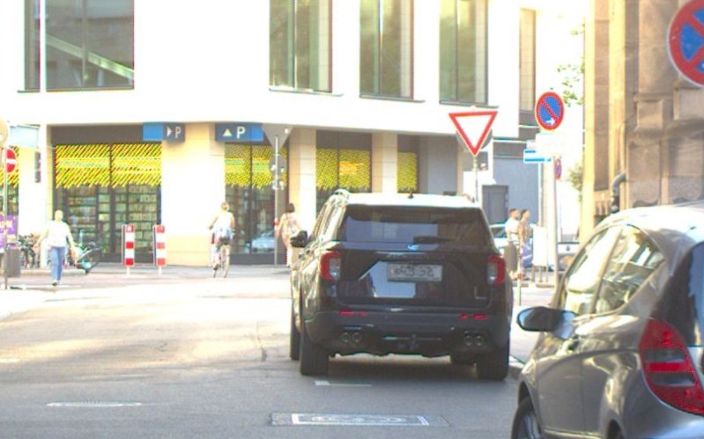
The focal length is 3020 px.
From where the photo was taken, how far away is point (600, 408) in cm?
1459

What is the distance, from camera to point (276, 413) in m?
22.8

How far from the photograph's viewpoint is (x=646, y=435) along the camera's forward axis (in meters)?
13.7

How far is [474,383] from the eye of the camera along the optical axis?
27101 millimetres

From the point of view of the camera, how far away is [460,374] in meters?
28.5

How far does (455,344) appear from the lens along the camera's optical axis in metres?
27.9

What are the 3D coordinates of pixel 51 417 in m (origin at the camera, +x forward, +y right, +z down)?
(22.67, -2.27, 1.48)

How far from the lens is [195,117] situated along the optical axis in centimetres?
7965

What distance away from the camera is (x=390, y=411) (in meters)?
23.3

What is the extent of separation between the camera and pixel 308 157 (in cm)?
7984
